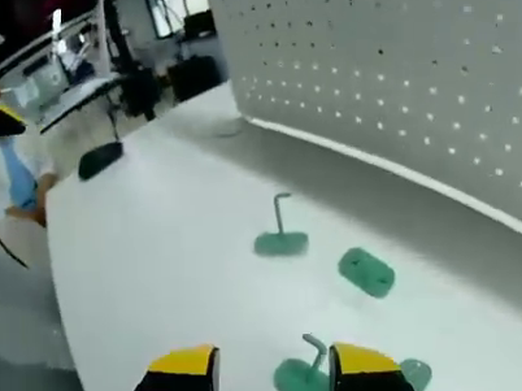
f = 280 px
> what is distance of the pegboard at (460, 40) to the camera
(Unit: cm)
about 13.9 cm
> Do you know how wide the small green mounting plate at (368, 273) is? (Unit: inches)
about 1.0 in
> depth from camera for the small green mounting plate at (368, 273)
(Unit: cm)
about 19.1 cm
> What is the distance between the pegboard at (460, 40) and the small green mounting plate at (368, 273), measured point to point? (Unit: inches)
about 7.7 in
